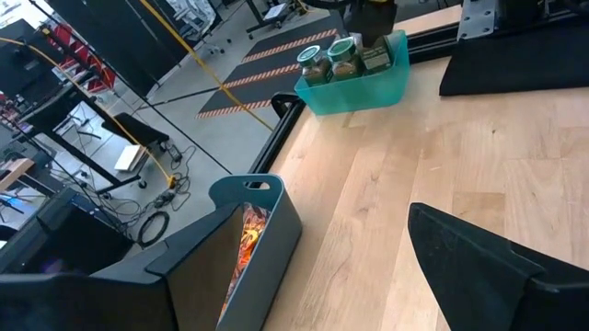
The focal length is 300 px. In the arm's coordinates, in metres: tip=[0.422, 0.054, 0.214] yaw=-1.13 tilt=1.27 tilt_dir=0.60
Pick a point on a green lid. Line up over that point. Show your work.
Green lid: pixel (306, 59)
Going straight down, the gripper lands: below the picture
Offset right in the picture ≈ -0.038 m
Offset up in the picture ≈ 0.436 m
Picture right, in the arm's axes = (cos(yaw), sin(yaw)) = (cos(-1.13), sin(-1.13)) = (0.427, -0.904)
Picture up, in the arm's axes = (-sin(yaw), cos(yaw)) = (0.904, 0.427)
Move = offset right × picture right + offset up × picture up = -0.038 × (0.427, -0.904) + 0.436 × (0.904, 0.427) = (0.378, 0.221) m
Target = tip + move = (0.422, 0.054) + (0.378, 0.221) = (0.800, 0.275) m
Distance to move = √(0.378² + 0.221²) = 0.438 m
Lined up before moving (within 0.02 m)? 0.438 ≥ 0.02, so no
